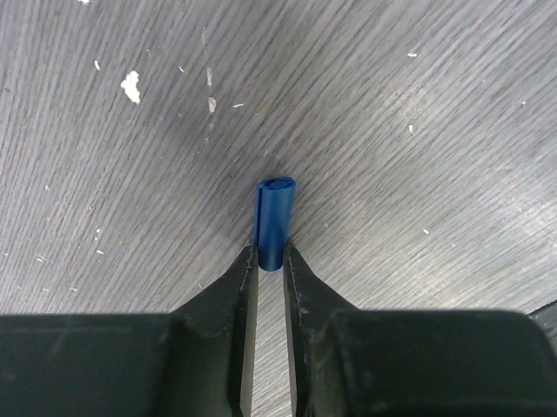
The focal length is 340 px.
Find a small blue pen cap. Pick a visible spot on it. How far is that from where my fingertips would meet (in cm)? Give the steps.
Where the fingertips would meet: pixel (268, 253), depth ≈ 14.9 cm
Small blue pen cap: pixel (275, 191), depth ≈ 12.2 cm
Ahead = object depth - fingertip depth = 12.2 - 14.9 = -2.7 cm
Right of the fingertips ≈ 0.3 cm
Down from the fingertips ≈ -2.5 cm
Total distance = √(ahead² + right² + down²) = √((-2.7)² + 0.3² + (-2.5)²) = 3.7 cm
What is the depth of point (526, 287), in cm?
14.7
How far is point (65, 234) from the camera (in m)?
0.157
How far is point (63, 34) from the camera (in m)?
0.110
